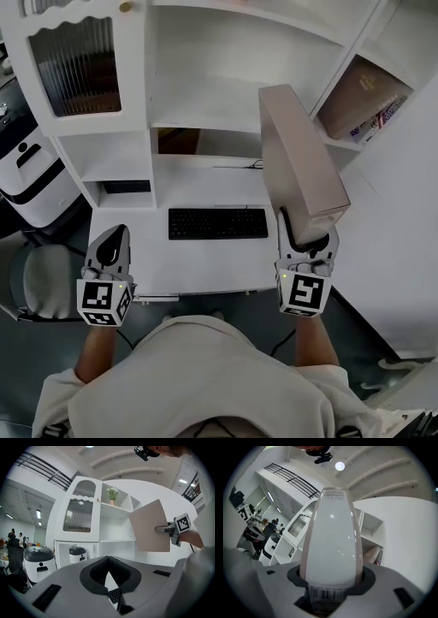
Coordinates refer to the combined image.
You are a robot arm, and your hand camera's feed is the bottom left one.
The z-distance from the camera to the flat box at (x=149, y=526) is 26.3 cm.
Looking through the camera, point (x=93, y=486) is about 38.1 cm away.
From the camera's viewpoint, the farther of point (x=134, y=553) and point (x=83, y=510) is point (x=134, y=553).
